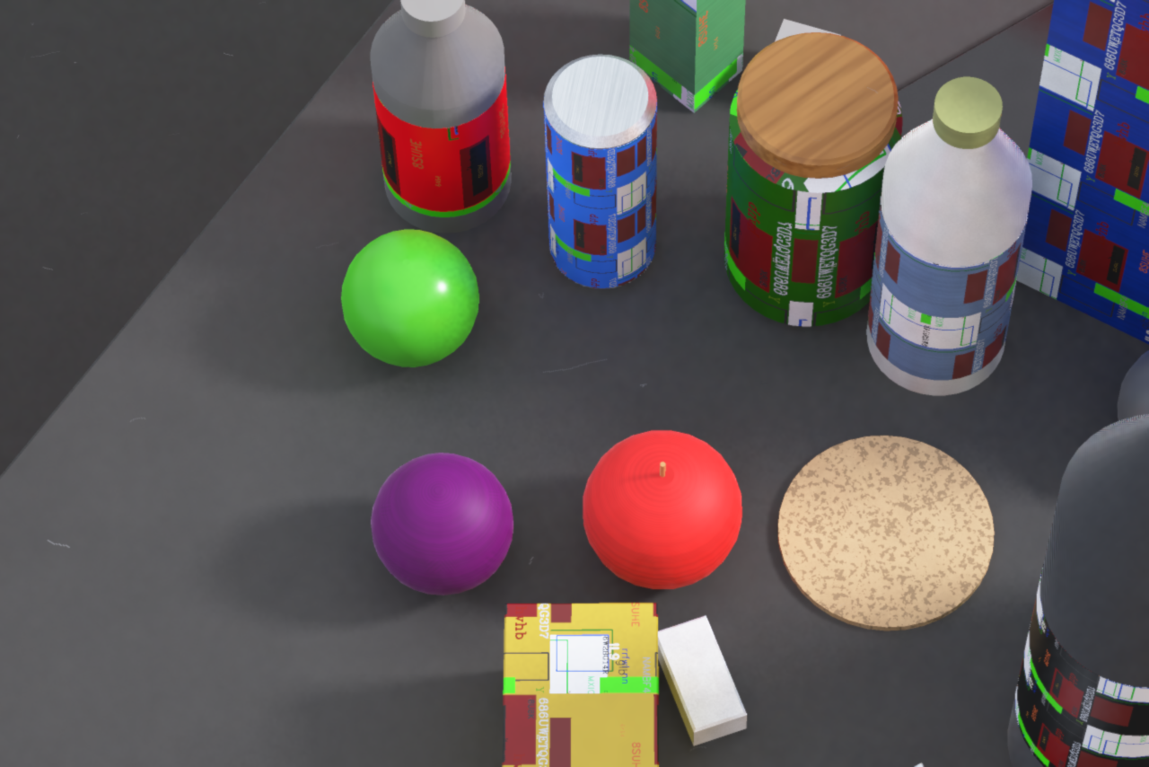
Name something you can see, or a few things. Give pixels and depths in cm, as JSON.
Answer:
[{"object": "ball", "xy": [409, 298], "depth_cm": 170.4}, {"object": "coaster", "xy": [885, 533], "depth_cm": 170.3}]

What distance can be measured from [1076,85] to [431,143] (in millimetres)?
315

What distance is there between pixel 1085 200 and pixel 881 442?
153 millimetres

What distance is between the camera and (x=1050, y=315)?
1.766 m

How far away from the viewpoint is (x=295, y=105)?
257.8 cm

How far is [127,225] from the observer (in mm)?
2529

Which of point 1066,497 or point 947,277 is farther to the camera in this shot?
point 947,277

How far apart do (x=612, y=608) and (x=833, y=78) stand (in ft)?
0.878

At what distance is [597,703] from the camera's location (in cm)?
158.9

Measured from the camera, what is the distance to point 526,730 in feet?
5.194

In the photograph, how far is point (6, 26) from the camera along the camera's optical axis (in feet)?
8.583

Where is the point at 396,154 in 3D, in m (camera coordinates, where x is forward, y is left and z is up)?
(1.748, 0.087, 0.112)

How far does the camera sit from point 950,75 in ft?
5.997

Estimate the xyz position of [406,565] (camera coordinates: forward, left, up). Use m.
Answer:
(1.653, 0.078, -0.084)

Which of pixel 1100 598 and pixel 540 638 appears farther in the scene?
pixel 540 638

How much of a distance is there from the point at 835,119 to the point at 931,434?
177 millimetres

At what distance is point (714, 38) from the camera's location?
1788 millimetres

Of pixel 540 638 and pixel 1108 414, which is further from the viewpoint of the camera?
pixel 1108 414
